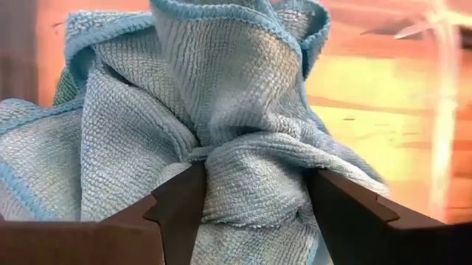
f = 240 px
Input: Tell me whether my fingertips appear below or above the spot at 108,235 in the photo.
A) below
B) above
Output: B
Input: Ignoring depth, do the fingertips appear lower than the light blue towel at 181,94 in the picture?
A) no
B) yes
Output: B
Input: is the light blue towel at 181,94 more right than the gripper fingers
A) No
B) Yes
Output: A
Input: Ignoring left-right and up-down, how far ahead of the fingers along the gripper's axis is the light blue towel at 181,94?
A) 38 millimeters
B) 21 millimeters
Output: B
